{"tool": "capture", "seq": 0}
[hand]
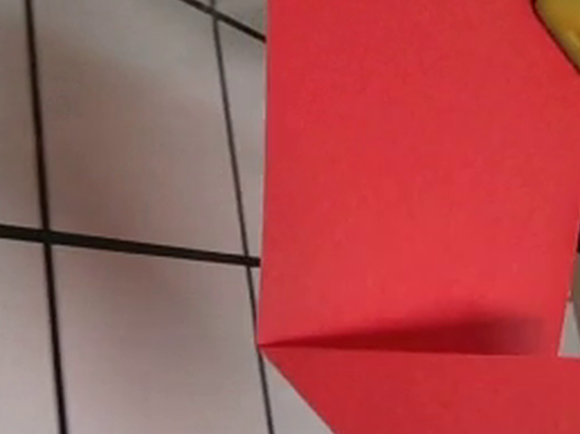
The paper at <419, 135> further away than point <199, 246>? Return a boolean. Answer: false
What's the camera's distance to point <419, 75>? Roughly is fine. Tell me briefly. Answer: 186 millimeters from the camera.
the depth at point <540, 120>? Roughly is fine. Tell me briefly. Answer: 204 millimeters, roughly.
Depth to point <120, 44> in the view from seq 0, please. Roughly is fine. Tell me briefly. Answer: 293 millimeters, roughly.
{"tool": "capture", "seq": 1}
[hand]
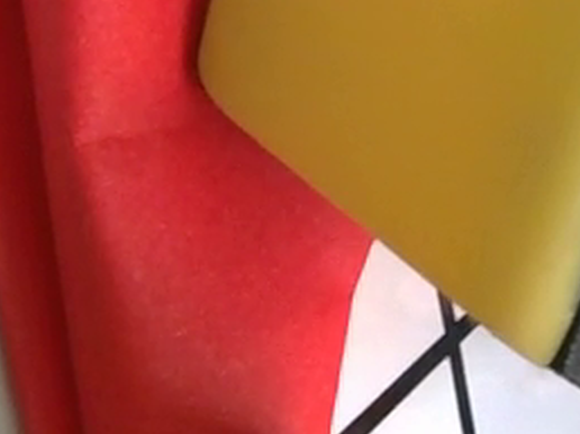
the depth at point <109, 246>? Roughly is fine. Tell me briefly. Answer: Roughly 82 millimeters from the viewpoint.
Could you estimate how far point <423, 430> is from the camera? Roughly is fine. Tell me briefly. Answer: About 141 millimeters from the camera.
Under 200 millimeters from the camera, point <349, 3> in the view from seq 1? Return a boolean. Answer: true
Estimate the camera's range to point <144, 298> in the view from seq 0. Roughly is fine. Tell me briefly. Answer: That's 274 millimeters.
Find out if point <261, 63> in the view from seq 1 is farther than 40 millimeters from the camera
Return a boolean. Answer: true
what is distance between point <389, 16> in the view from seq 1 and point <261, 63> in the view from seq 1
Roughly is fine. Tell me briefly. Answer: Roughly 13 millimeters in a straight line.
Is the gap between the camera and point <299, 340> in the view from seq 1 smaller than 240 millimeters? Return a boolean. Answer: true
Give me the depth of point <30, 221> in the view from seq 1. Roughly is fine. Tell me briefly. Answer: It's roughly 84 millimeters from the lens.
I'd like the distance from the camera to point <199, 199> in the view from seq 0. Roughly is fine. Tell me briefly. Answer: Approximately 312 millimeters.
